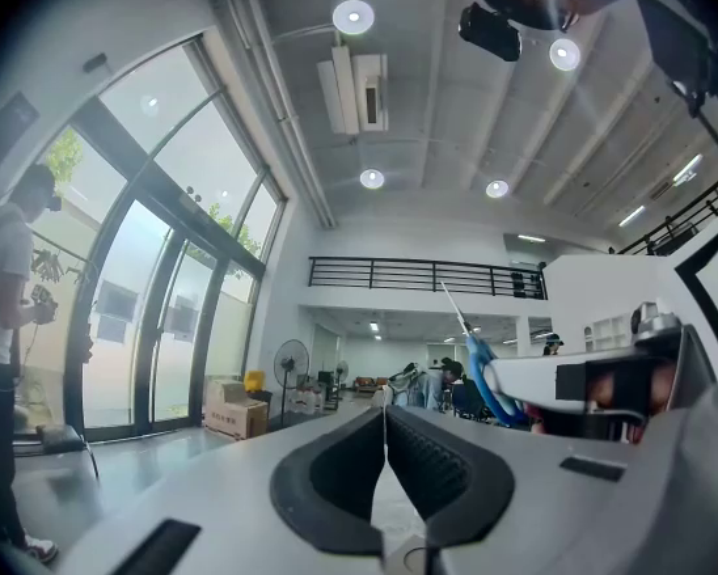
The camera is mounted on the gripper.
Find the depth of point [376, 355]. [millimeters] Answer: 6697 millimeters
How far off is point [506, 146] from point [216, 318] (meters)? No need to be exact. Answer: 6.53 meters
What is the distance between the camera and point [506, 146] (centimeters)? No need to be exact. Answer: 331 centimeters
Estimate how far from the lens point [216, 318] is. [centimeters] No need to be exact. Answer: 254 centimeters
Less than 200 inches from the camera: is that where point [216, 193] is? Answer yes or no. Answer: yes
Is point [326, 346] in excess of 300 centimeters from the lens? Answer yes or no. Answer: yes
